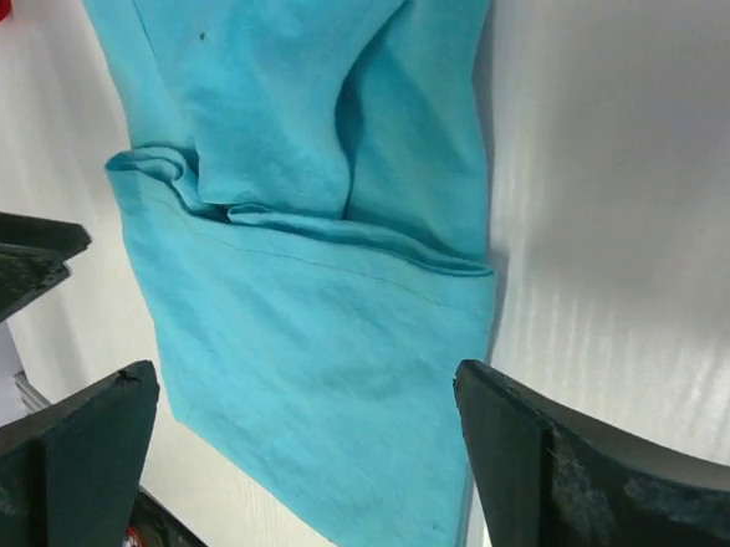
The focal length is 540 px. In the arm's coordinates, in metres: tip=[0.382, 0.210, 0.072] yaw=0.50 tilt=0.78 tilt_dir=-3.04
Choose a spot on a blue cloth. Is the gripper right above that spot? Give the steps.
Blue cloth: at (311, 286)
Where the gripper would land: (428, 280)
Offset right in the image ~ -0.055 m
Offset up in the image ~ -0.026 m
Image right, in the arm's axes = (cos(yaw), sin(yaw)) = (cos(0.50), sin(0.50)) = (0.878, 0.479)
Image up, in the arm's axes = (-sin(yaw), cos(yaw)) = (-0.479, 0.878)
Move = offset right * image right + offset up * image up = -0.055 * (0.878, 0.479) + (-0.026) * (-0.479, 0.878) = (-0.036, -0.049) m
Target = tip + move = (0.382, 0.210) + (-0.036, -0.049) = (0.346, 0.161) m
Distance to move = sqrt((-0.036)**2 + (-0.049)**2) = 0.061 m
Lined up (within 0.02 m)? 0.061 >= 0.02, so no
